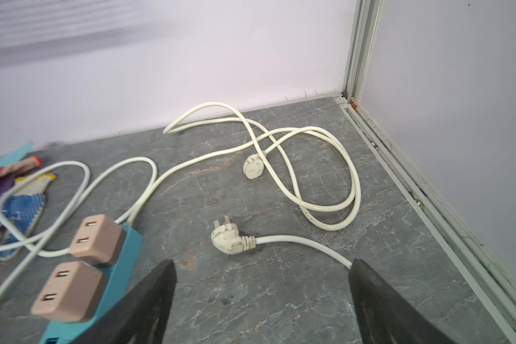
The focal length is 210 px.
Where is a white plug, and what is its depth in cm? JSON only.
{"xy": [229, 241], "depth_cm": 25.1}
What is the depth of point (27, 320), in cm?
23.9
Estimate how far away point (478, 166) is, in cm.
26.0
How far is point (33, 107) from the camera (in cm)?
44.3
